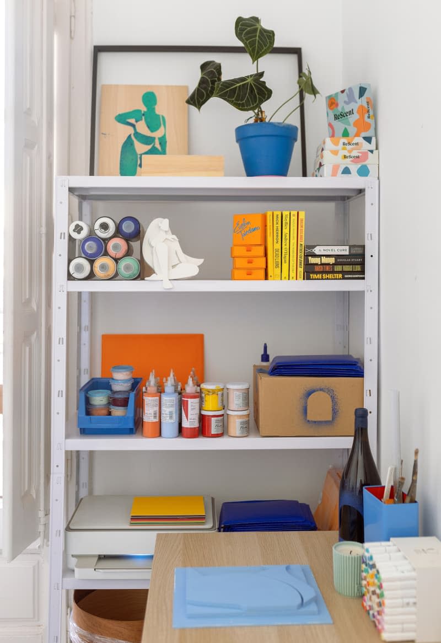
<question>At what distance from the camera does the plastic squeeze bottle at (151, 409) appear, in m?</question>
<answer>2.599 m.</answer>
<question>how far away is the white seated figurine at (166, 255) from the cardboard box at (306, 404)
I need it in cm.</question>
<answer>55.3 cm.</answer>
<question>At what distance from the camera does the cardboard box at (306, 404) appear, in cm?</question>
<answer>258.5 cm.</answer>
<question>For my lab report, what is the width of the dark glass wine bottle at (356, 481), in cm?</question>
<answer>9.0 cm.</answer>
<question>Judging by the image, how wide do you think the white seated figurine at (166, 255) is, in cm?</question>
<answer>16.7 cm.</answer>
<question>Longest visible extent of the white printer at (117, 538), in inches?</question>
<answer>16.4 in.</answer>
